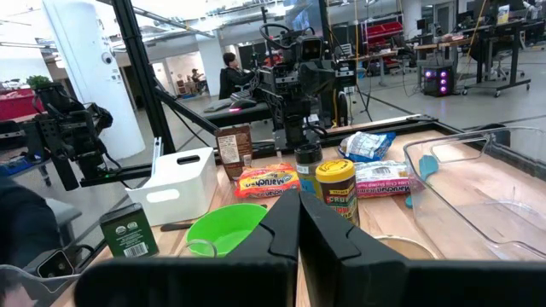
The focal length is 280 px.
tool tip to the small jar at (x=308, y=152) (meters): 0.334
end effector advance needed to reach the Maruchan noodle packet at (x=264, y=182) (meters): 0.399
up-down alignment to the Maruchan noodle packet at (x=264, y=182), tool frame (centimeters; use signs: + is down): 18.7
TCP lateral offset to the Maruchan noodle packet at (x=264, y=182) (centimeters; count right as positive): -2.9
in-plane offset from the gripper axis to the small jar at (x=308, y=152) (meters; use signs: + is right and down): 0.044, 0.094
